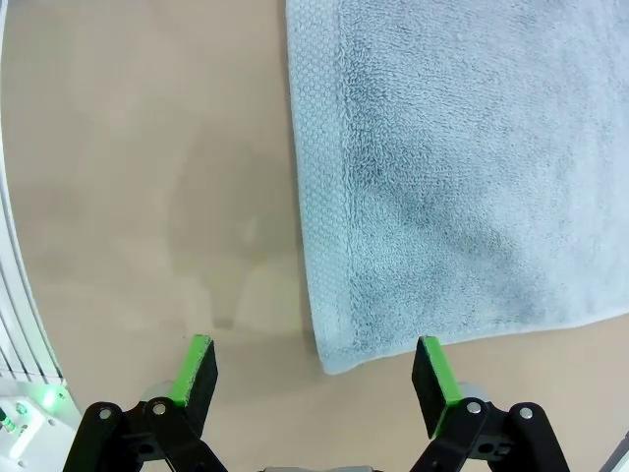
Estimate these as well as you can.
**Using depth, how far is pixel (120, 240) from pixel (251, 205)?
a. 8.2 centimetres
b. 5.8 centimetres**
b

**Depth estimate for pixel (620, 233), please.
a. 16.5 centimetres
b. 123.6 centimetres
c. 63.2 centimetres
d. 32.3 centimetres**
a

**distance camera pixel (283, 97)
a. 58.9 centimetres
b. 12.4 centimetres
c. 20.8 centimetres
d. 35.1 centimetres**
b

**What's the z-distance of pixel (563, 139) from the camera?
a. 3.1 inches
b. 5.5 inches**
b

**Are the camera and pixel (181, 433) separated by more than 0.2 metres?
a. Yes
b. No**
b

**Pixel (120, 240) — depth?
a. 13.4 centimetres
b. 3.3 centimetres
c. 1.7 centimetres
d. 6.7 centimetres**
a

